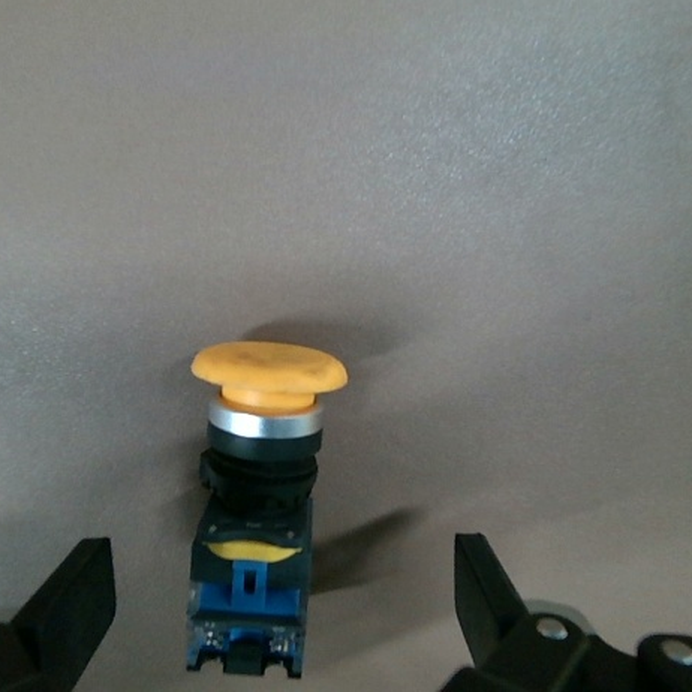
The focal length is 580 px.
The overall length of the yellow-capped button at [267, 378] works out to 37 millimeters.
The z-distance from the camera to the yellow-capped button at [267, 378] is 140 millimeters.
